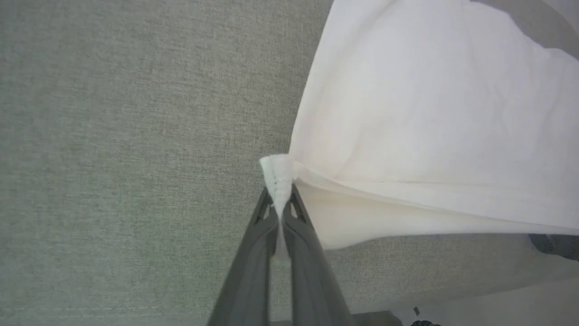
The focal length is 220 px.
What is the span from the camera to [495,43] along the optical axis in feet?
0.60

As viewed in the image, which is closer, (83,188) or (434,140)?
(83,188)

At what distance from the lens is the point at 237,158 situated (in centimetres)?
13.3

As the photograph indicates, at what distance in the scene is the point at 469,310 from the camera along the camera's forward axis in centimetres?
17.4

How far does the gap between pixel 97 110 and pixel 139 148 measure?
31 millimetres

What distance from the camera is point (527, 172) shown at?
0.594 feet

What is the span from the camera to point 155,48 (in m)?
0.13

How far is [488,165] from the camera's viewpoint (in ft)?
0.57

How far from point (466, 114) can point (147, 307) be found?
24.9 centimetres

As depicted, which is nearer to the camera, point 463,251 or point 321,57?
point 321,57

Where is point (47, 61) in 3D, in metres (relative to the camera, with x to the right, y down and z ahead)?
(-0.135, -0.054, 0.117)

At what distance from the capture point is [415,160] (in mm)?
155

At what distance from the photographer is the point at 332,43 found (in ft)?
0.48

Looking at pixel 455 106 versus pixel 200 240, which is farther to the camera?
pixel 455 106

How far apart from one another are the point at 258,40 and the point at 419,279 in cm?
21.1

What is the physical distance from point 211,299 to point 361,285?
0.10m

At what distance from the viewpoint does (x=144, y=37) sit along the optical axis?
0.431 feet

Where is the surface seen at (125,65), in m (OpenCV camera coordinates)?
(-0.095, -0.054, 0.127)

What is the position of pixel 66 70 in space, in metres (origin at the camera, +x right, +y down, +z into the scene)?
(-0.125, -0.049, 0.119)

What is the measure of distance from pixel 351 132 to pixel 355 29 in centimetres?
7.2

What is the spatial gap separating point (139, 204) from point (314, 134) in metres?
0.11
